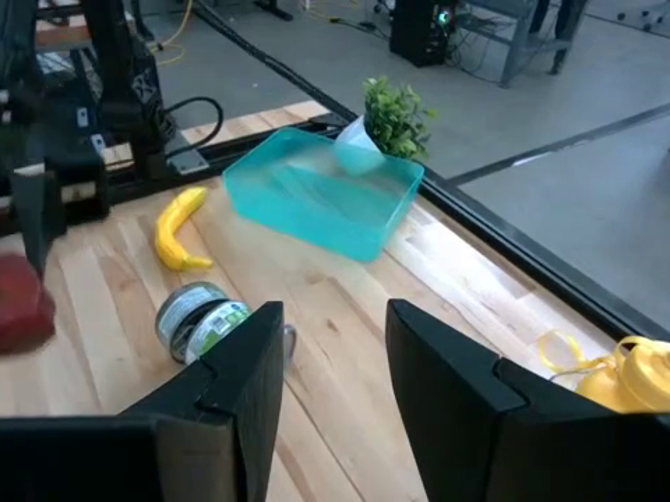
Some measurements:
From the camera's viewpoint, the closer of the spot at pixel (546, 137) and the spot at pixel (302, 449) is the spot at pixel (302, 449).
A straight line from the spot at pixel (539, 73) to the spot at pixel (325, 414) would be 390.3 cm long.
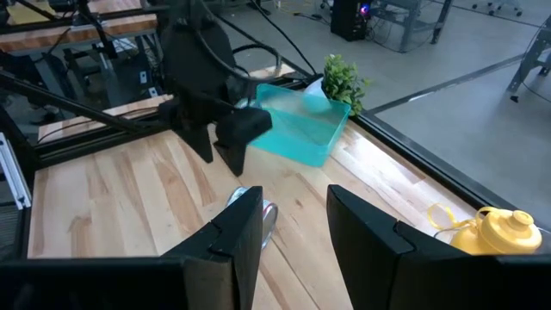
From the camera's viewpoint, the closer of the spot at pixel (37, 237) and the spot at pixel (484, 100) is the spot at pixel (37, 237).
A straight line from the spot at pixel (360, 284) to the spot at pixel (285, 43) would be 367.0 cm long.
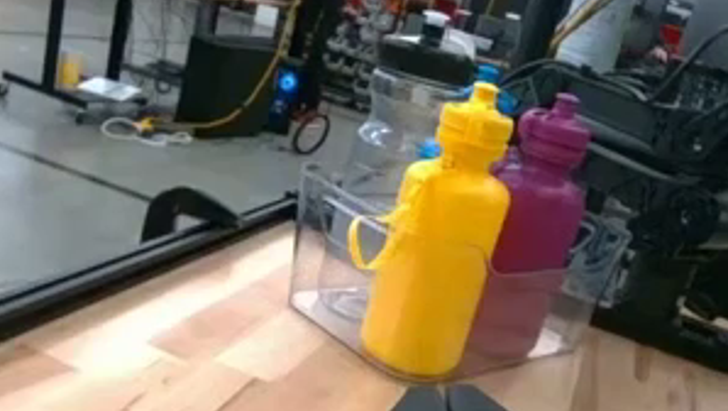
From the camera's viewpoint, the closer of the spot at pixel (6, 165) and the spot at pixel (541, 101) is the spot at pixel (541, 101).
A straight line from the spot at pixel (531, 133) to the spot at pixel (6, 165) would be 310.1 cm long.
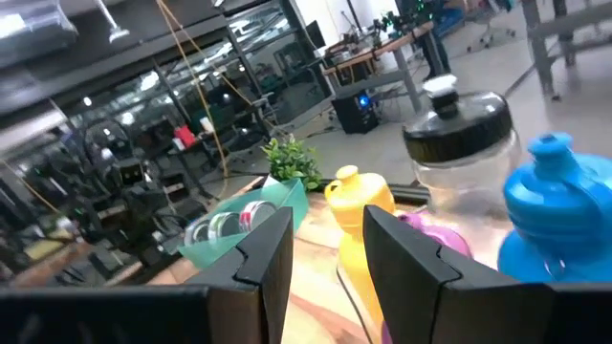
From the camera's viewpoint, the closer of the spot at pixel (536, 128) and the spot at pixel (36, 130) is the spot at pixel (536, 128).
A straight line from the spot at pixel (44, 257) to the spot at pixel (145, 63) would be 359.2 cm long.
